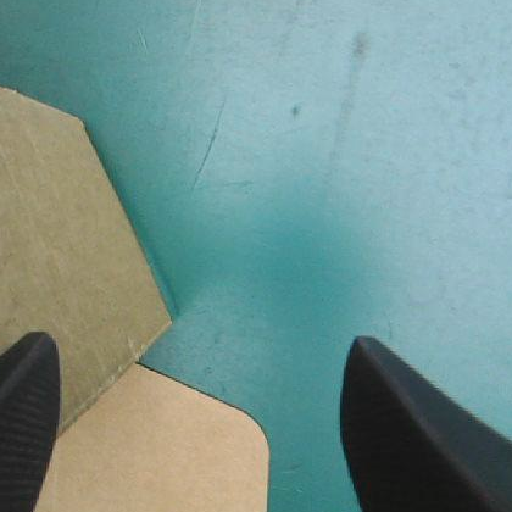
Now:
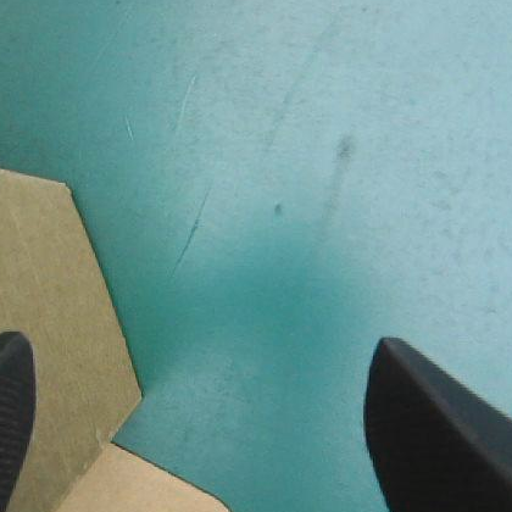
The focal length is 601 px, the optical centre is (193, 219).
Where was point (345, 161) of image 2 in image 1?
[360, 58]
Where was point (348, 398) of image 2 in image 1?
[371, 291]
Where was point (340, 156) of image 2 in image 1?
[355, 54]
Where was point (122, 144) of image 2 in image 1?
[137, 58]
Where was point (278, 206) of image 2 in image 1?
[295, 109]
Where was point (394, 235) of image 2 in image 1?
[411, 129]
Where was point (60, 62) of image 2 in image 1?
out of view
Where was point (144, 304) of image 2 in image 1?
[168, 214]
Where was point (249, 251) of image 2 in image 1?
[268, 156]
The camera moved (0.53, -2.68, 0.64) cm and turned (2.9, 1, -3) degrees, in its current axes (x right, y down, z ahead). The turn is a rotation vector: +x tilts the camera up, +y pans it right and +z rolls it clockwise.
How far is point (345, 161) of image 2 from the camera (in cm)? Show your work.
Same point in image 1: (360, 58)
Lens distortion: small
Without the rotation = (360, 58) rotated by (-2.9, -1, 3) degrees = (354, 99)
Disparity in y = 99 - 161 = -62 px
Pixels from centre = 99 - 219 = -120 px
Depth = (focal length · move down - pixels from centre · move ahead) / disparity = (601 · (-2.68) - (-120) · 0.64) / (-62) = (-1610.68 - (-76.8)) / (-62) = -1533.88 / (-62) = 24.7 cm
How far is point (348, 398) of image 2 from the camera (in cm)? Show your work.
Same point in image 1: (371, 291)
Lens distortion: small
Without the rotation = (371, 291) rotated by (-2.9, -1, 3) degrees = (356, 331)
Disparity in y = 331 - 398 = -67 px
Pixels from centre = 331 - 219 = 112 px
Depth = (focal length · move down - pixels from centre · move ahead) / disparity = (601 · (-2.68) - 112 · 0.64) / (-67) = (-1610.68 - 71.68) / (-67) = -1682.36 / (-67) = 25.1 cm
